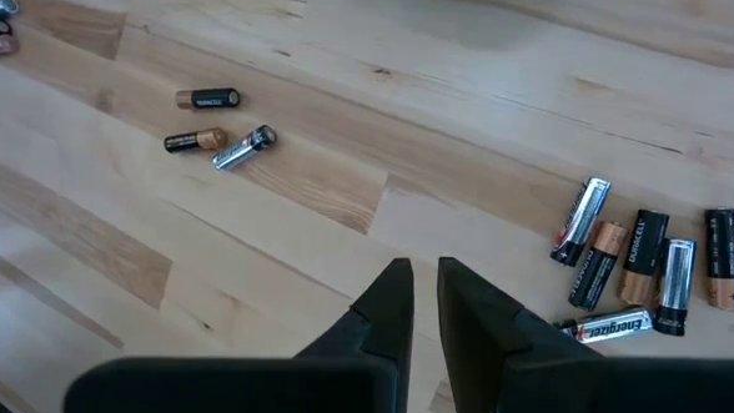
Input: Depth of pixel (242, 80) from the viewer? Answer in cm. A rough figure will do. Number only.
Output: 30
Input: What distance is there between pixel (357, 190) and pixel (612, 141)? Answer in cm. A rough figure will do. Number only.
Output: 15
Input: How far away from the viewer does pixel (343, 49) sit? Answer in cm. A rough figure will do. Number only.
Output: 27
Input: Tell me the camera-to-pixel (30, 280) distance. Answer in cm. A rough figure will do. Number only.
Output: 40
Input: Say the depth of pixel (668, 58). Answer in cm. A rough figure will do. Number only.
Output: 20
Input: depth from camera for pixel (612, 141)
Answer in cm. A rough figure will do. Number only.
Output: 21
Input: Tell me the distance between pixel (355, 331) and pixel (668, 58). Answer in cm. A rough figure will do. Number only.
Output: 23
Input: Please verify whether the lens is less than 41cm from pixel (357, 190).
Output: Yes
